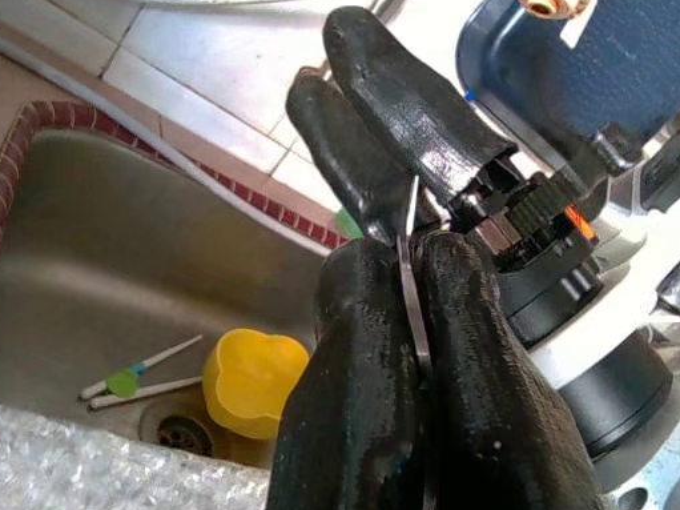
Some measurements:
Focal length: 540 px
camera-to-pixel (628, 449) distance: 5.1in
Distance (pixel (97, 341), pixel (226, 131)): 9.4in
farther of pixel (112, 500) and pixel (41, 265): pixel (41, 265)
pixel (305, 97) observed depth: 6.2in
depth reading for pixel (226, 131): 21.9in
depth reading for pixel (97, 341): 18.1in
